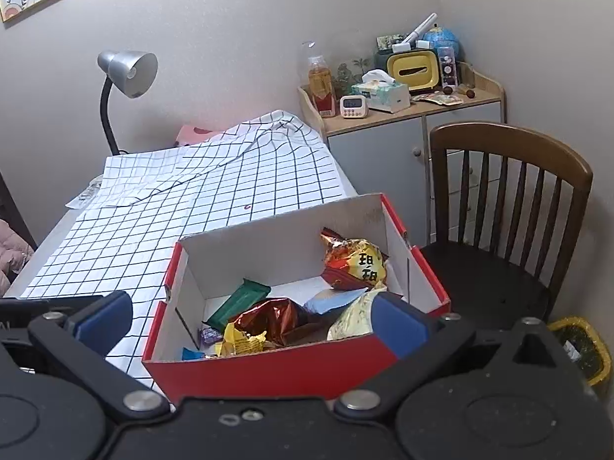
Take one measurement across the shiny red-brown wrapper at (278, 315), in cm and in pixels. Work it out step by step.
Actual span: about 5.0 cm
Edges: (270, 340), (284, 298)
Span in pixels = sqrt((284 - 270)^2 + (340 - 298)^2) = 44 px
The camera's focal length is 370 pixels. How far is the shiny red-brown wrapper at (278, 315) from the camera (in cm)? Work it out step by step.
Distance from the camera = focal length * actual span / span in pixels = 370 * 5.0 / 44 = 42.0 cm
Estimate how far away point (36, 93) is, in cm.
118.0
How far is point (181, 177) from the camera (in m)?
0.993
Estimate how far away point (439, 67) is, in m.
1.021
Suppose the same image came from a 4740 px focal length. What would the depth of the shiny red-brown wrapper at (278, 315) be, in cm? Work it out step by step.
Distance from the camera = focal length * actual span / span in pixels = 4740 * 5.0 / 44 = 538.6 cm
